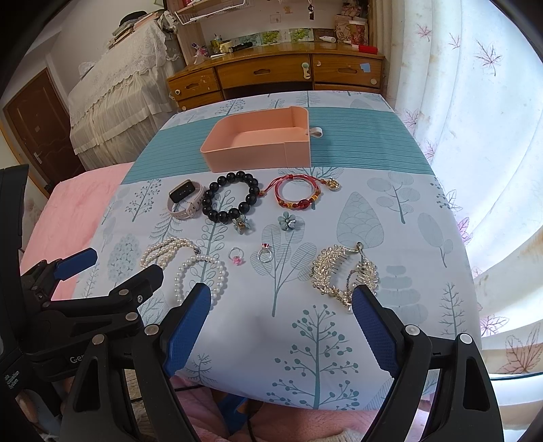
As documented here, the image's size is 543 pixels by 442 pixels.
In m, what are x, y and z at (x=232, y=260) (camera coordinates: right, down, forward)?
(-0.057, 0.031, 0.243)

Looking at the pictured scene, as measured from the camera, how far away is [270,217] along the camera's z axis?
0.27 meters

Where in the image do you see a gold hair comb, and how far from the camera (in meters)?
(344, 272), 0.217 meters

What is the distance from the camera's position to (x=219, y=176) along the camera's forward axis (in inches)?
12.16

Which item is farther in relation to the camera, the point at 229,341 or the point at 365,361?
the point at 229,341

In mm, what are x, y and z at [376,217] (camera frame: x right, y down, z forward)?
(123, -22, 247)

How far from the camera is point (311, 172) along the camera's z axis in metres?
0.30

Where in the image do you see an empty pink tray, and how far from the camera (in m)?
(251, 158), 0.306 m

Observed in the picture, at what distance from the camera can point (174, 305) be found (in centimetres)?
22.2

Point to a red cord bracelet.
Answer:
[297,192]

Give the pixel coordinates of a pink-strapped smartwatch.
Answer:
(186,201)

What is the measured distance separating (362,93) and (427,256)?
1.657 feet

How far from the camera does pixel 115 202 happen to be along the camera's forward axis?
35.9cm

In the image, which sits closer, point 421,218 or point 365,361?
point 365,361

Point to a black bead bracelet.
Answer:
(231,196)

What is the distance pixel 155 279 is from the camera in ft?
0.44

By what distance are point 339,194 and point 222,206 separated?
0.550ft

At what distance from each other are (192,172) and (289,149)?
18.8 centimetres

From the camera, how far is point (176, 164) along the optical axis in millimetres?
379

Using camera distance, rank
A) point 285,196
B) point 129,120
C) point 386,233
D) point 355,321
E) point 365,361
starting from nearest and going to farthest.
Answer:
1. point 365,361
2. point 355,321
3. point 386,233
4. point 285,196
5. point 129,120

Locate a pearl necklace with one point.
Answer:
[190, 269]

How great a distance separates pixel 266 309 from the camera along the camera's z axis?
0.684 ft

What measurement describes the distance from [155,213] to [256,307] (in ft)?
0.80
